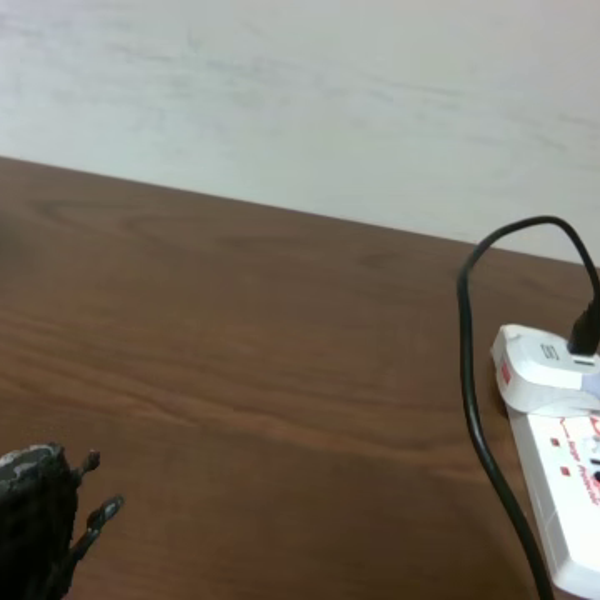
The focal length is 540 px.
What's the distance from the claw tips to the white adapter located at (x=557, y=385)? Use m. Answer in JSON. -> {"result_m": 0.288}
